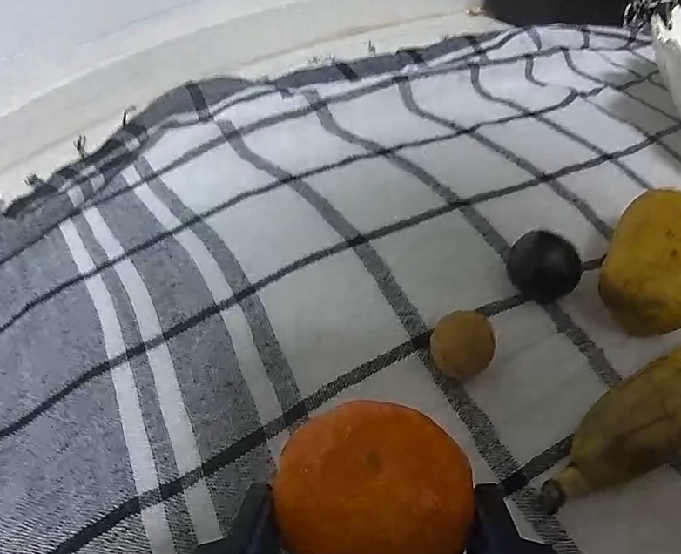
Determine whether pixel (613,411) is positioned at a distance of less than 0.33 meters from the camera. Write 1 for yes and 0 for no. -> 1
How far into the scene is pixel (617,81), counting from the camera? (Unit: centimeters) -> 35.7
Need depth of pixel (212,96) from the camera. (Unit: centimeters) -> 34.2
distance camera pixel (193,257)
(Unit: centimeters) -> 23.8
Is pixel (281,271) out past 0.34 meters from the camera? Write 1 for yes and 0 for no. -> 0
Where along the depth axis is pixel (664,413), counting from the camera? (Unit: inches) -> 5.3
